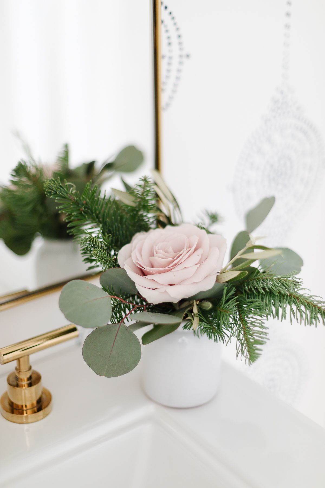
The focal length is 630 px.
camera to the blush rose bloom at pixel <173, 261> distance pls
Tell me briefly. 24in or so.
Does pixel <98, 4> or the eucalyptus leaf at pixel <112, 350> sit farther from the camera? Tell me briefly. Pixel <98, 4>, by depth.
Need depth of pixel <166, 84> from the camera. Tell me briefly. I'd say 32in.
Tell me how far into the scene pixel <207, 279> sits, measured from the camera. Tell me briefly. 24in, roughly.
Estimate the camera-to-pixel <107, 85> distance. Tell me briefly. It's roughly 30in from the lens.
